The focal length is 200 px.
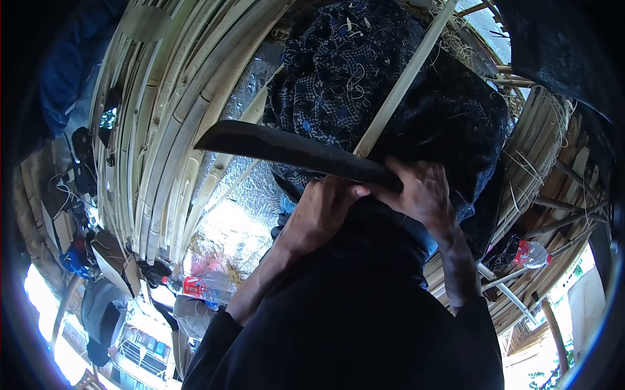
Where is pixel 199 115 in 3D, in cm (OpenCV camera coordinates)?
(-23.6, -17.1, 32.2)

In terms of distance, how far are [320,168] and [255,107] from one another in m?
0.191

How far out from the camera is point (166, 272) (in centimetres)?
61.2

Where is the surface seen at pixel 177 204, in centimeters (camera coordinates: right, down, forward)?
(-37.0, 0.7, 43.4)

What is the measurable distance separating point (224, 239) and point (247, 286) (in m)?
0.294

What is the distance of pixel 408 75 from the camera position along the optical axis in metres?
0.224

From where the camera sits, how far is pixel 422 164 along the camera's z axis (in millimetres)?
257

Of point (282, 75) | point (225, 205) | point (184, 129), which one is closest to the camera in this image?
point (282, 75)

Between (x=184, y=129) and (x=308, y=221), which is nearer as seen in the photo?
(x=308, y=221)

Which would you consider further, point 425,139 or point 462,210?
point 462,210

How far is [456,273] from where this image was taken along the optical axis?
0.280m

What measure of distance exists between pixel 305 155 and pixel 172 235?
511 millimetres

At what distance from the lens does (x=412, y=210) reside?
274 mm

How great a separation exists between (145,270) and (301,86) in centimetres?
98.8

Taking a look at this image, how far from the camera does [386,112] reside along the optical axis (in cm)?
24.8

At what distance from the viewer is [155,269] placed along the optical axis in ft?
1.955

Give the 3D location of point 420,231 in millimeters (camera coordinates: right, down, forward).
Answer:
(184, 54, 324)

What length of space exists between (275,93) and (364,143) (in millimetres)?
173

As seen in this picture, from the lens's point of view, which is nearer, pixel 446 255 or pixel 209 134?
pixel 209 134

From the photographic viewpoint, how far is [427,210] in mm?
265

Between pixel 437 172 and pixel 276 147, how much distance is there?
0.235 metres

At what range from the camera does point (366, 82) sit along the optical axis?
23.5cm

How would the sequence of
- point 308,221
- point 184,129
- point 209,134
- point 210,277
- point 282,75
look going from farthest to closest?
point 210,277, point 184,129, point 282,75, point 308,221, point 209,134
